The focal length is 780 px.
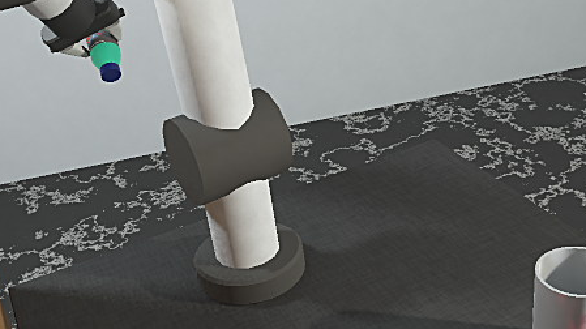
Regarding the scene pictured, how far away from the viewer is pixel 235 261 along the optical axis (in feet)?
2.966

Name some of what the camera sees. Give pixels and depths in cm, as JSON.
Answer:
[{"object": "bottle", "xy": [105, 55], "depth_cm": 116.7}, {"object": "mug", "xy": [576, 317], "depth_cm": 68.7}]

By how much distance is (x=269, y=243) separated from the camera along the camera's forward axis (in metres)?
0.908

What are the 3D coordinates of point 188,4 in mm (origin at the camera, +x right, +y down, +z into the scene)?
(-102, -155, 770)

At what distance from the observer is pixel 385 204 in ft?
3.461

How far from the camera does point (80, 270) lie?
100.9cm

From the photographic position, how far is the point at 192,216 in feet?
9.496

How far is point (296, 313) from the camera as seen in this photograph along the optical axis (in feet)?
2.873

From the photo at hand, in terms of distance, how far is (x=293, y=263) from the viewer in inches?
35.75

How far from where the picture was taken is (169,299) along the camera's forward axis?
3.053ft
